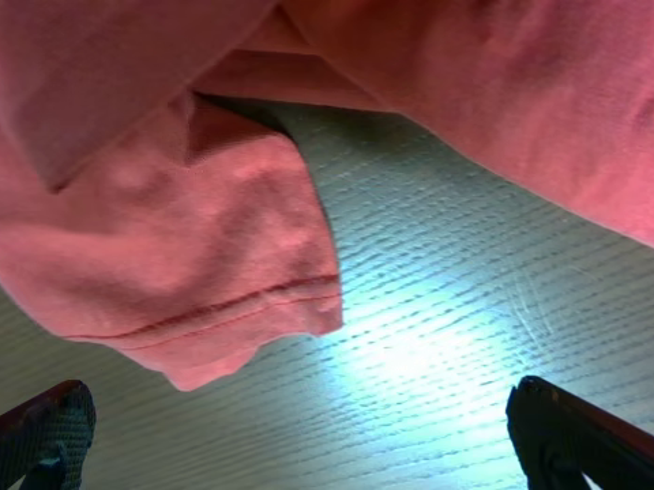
Prompt: am i left of the red cloth at 127,198
Response: no

Prompt: How far above or below the gripper's pointing line is the red cloth at 127,198 in the wrist camera image? I need it in cm.
Response: 2.8 cm up

Prompt: what depth is the red cloth at 127,198 at
I need it in cm.
Response: 12.8 cm

